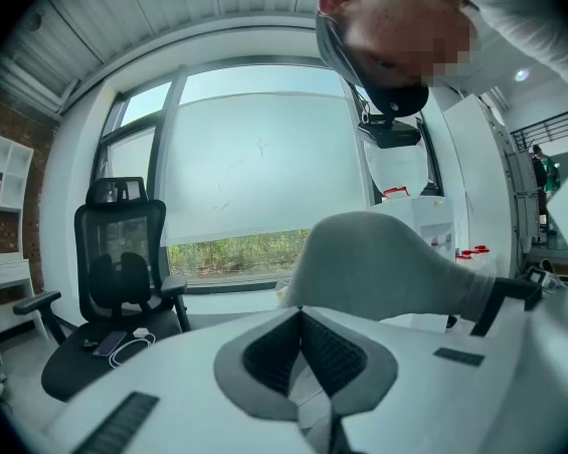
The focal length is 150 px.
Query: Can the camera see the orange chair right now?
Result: No.
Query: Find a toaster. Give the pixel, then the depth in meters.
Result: I can't find the toaster in this picture.
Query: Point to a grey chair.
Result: [377, 266]
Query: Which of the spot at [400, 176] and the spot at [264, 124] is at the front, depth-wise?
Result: The spot at [400, 176].
